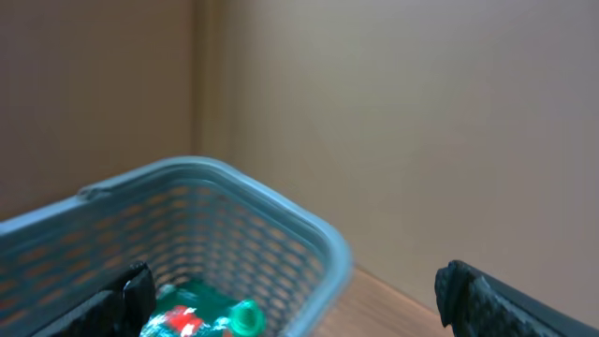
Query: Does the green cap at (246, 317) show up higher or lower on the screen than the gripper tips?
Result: In the photo, the green cap at (246, 317) appears lower than the gripper tips.
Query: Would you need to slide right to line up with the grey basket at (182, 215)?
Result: Nope
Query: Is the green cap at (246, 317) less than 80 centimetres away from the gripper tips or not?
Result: Yep
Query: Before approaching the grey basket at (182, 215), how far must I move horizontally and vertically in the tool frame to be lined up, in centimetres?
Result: You'd move 18.0 centimetres to the left and 19.4 centimetres down.
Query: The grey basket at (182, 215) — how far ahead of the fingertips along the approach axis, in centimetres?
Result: About 31.1 centimetres along the axis.
